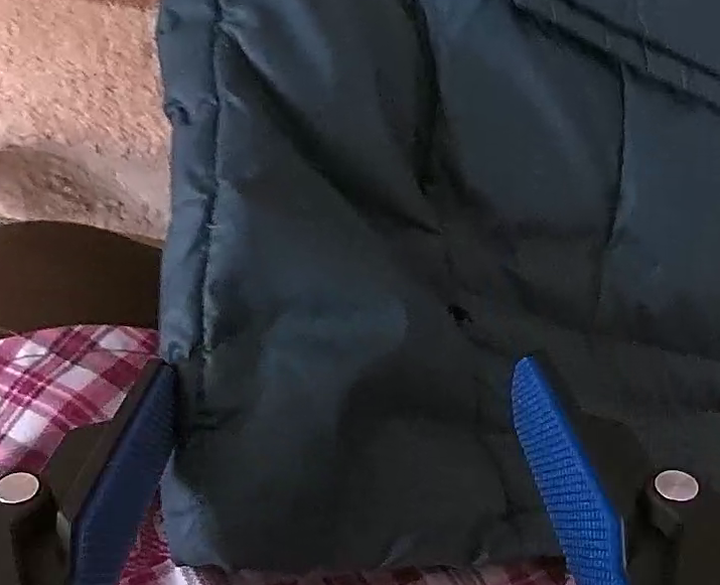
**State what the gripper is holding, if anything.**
The jaws are open over the padded fabric and don't appear to be holding anything.

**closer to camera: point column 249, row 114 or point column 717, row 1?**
point column 249, row 114

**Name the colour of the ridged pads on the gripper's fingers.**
Blue

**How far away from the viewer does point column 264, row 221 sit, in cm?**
12.4

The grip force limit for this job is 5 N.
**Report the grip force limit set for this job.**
5 N

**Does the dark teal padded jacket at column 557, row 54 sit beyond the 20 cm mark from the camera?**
No

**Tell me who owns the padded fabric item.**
Can't tell from the photo

